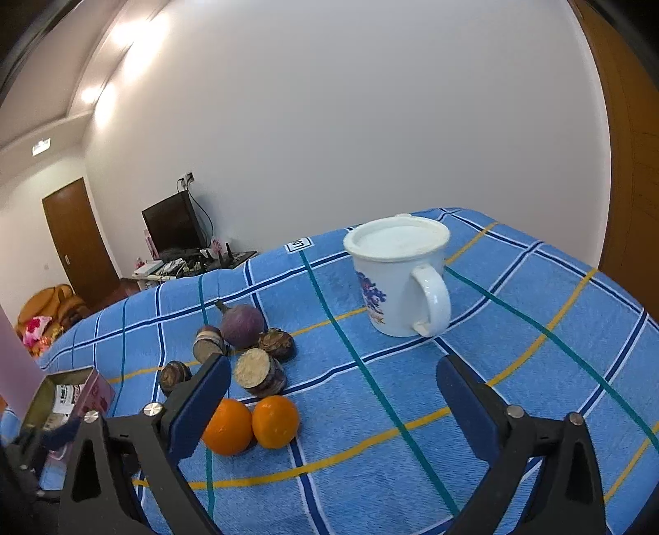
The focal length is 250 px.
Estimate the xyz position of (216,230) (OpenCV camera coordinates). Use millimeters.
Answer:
(-834, -384, 1653)

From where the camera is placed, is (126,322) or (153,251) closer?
(126,322)

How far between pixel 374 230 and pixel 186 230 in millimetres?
1760

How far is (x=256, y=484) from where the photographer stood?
13.4 cm

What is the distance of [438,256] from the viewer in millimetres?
197

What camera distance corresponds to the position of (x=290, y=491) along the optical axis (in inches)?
5.01

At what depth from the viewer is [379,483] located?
121mm

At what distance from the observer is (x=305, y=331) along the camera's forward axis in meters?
0.284

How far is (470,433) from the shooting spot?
2.70 inches

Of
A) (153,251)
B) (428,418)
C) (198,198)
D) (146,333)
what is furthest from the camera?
(153,251)

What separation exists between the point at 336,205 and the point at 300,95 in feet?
2.023

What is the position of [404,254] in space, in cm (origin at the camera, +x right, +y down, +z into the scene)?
(5.6, -2.2, 19.1)

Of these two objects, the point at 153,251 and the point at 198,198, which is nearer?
the point at 198,198

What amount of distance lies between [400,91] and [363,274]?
1045mm

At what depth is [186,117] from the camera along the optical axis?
124.7 centimetres

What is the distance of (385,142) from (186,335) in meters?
1.072

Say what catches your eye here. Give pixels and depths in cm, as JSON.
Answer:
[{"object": "white mug", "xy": [395, 284], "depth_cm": 20.8}, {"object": "blue checked cloth", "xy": [515, 312], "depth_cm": 19.9}]

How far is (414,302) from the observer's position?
21.8 cm
